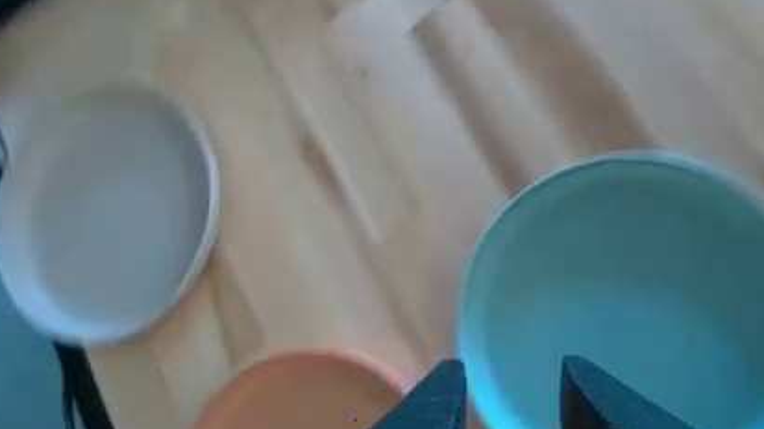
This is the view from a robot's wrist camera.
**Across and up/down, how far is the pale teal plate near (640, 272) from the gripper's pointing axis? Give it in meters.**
right 0.093 m and down 0.058 m

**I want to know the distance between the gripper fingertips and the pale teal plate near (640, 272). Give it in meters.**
roughly 0.249 m

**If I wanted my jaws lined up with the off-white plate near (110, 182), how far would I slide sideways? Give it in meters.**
left 0.270 m

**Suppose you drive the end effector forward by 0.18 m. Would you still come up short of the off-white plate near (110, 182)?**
yep

